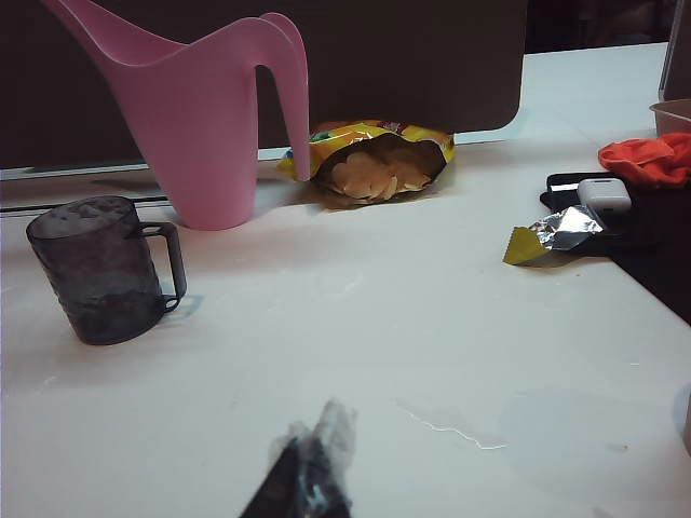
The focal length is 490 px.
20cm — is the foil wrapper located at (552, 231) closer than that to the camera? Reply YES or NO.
NO
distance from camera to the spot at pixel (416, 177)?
~59.8cm
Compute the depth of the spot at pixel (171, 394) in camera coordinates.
~34.0cm
